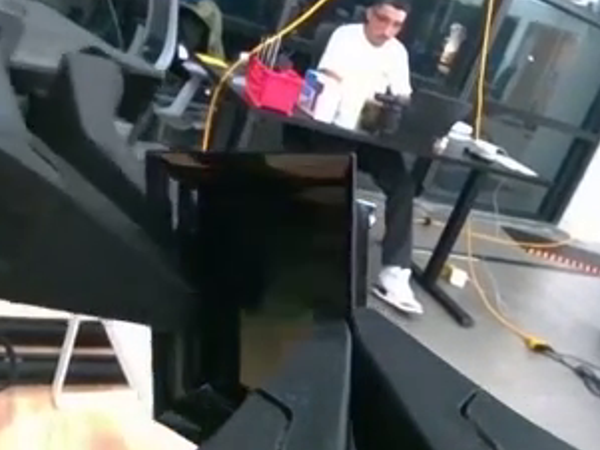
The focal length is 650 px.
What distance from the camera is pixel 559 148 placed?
5.00 metres

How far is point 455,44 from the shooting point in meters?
4.18

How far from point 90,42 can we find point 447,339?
9.400 feet

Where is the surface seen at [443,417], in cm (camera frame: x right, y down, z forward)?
(1.5, 2.0, 6.8)

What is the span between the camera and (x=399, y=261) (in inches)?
121.91

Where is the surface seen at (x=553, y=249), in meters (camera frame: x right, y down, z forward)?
(1.895, 0.185, 4.850)

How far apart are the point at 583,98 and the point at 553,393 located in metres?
2.90

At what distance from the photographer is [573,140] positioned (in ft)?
16.51

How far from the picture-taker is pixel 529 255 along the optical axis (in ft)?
14.80

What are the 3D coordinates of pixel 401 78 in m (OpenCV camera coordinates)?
(0.494, -0.711, 3.138)

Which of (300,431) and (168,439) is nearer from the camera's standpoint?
(300,431)

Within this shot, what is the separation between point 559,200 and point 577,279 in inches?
40.29

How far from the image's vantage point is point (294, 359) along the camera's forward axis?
8.4cm

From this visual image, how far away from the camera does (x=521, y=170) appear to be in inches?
113.45

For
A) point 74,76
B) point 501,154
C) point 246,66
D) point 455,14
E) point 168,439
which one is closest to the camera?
point 74,76

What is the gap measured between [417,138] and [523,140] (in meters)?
2.43

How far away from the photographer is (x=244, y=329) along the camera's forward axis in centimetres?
14.5

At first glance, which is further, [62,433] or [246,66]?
[246,66]

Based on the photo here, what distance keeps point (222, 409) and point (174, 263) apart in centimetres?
3.4

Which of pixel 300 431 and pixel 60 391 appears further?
pixel 60 391

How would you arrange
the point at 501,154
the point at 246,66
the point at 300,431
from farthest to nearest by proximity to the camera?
the point at 501,154, the point at 246,66, the point at 300,431

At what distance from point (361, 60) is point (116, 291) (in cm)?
319.3

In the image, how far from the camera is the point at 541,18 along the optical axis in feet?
14.68
